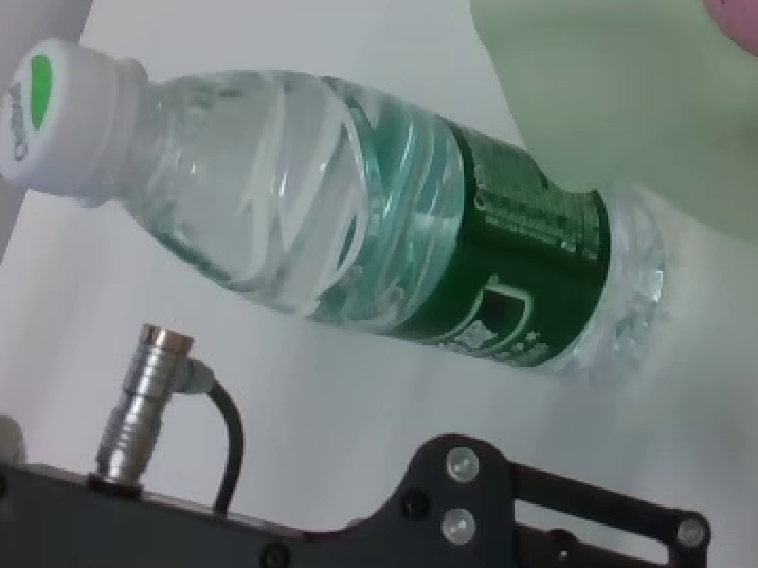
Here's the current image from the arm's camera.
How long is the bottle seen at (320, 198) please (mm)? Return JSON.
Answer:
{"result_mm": 180}
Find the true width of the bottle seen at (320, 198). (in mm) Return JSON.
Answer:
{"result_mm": 57}
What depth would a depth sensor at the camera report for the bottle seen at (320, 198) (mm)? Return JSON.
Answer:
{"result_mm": 292}
